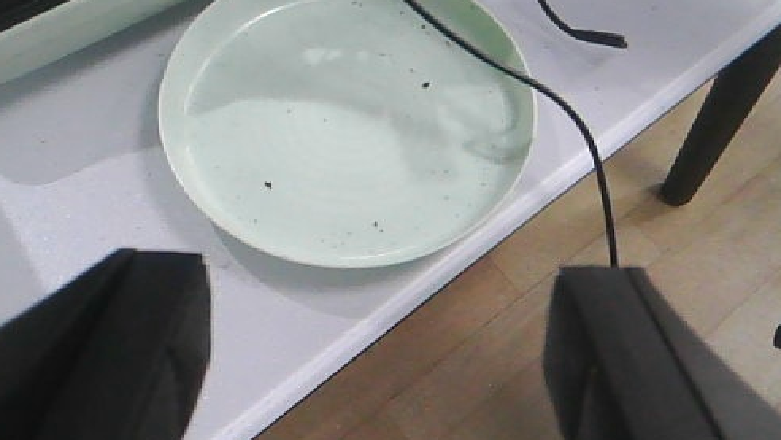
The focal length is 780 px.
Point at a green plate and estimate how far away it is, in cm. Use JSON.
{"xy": [332, 132], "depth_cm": 39.5}
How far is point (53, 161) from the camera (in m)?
0.383
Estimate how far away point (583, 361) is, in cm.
9.6
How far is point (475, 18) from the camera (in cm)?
42.6
